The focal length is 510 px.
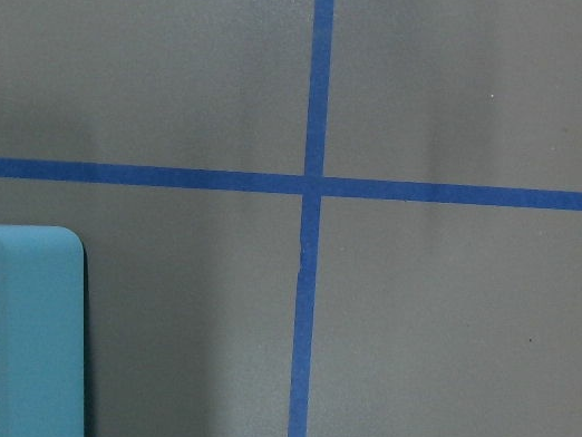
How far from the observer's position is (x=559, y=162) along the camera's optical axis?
277 mm

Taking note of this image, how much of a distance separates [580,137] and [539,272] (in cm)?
7.7

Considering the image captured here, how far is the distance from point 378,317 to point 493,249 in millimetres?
74

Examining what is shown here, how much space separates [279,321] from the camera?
0.280 meters

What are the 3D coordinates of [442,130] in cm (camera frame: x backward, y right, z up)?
(-27.6, 8.2, 4.7)

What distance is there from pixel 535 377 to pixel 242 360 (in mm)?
166

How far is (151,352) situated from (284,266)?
86 millimetres

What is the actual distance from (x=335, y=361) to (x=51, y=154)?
187 mm

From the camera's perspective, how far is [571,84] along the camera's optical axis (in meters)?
0.275

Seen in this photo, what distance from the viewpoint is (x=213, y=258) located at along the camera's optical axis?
279 millimetres

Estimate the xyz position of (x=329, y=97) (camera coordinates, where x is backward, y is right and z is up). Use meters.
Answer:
(-0.275, 0.021, 0.064)

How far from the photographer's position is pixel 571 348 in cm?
28.2

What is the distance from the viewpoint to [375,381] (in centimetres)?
28.2

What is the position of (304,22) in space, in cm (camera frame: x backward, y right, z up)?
(-27.4, 0.7, 10.3)

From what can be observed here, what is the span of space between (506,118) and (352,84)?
0.086 metres

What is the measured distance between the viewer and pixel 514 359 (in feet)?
0.924

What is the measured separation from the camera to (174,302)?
0.918 feet

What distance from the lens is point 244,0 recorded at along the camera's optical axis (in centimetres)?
27.3
